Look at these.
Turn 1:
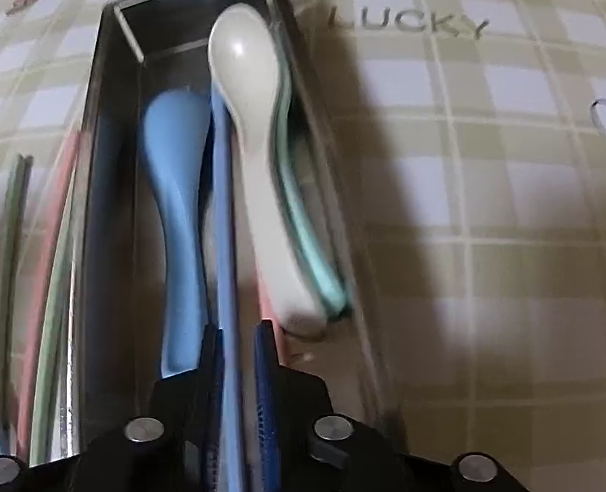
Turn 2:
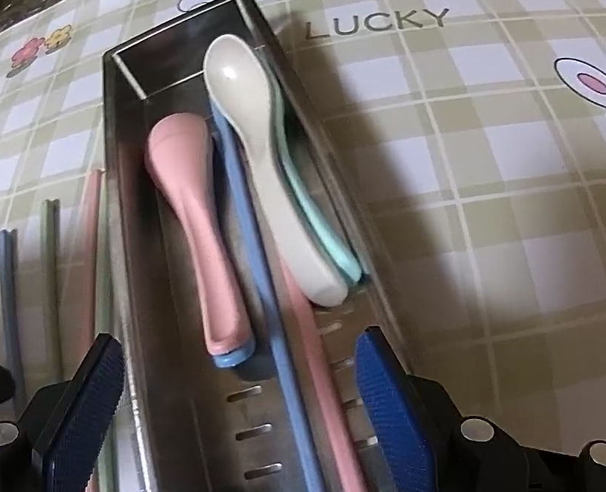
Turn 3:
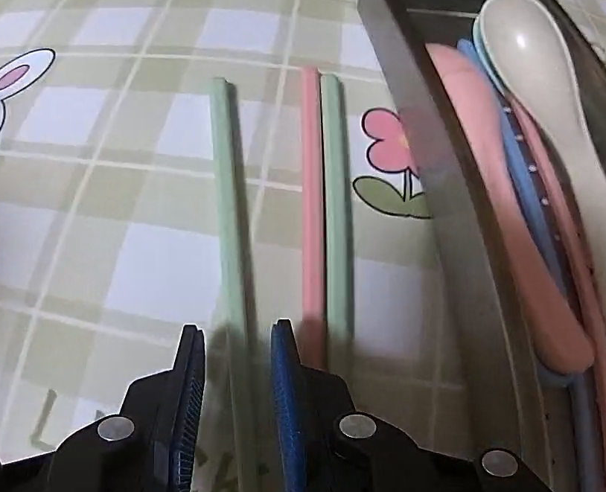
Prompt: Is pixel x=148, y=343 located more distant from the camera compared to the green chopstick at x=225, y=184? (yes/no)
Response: No.

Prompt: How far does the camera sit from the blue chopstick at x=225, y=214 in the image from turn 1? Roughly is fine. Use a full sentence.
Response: The depth at the blue chopstick at x=225, y=214 in the image from turn 1 is 18 centimetres.

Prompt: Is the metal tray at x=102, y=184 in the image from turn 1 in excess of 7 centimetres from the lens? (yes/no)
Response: Yes.

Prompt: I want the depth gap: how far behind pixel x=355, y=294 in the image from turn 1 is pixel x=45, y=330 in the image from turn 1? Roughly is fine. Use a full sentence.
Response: The range offset of pixel x=45, y=330 in the image from turn 1 beyond pixel x=355, y=294 in the image from turn 1 is 5 centimetres.

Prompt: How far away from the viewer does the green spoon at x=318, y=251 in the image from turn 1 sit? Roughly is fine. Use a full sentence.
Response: The green spoon at x=318, y=251 in the image from turn 1 sits 15 centimetres from the camera.

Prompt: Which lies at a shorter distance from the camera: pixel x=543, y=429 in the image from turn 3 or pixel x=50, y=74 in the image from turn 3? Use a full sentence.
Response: Between pixel x=543, y=429 in the image from turn 3 and pixel x=50, y=74 in the image from turn 3, the one that comes first in depth is pixel x=543, y=429 in the image from turn 3.

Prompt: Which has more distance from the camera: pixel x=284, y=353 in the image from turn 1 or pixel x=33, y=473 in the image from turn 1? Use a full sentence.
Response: Comparing pixel x=284, y=353 in the image from turn 1 and pixel x=33, y=473 in the image from turn 1, the more distant object is pixel x=284, y=353 in the image from turn 1.

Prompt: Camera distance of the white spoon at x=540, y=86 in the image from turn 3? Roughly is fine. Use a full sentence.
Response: Seen from the camera, the white spoon at x=540, y=86 in the image from turn 3 lies at a depth of 17 centimetres.

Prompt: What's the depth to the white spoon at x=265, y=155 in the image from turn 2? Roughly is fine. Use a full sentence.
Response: The z-distance from the camera to the white spoon at x=265, y=155 in the image from turn 2 is 19 centimetres.

